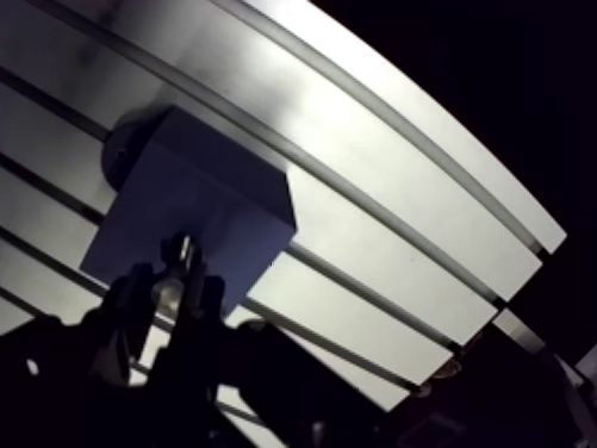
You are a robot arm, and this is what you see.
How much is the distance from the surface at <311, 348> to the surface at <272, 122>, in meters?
0.167m.

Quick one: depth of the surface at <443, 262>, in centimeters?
30.8cm.

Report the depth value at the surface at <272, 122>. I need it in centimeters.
24.6cm.

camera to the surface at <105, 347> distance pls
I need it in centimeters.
11.1cm.

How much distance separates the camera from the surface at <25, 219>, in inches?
10.1in.

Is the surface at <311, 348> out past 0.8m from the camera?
No.

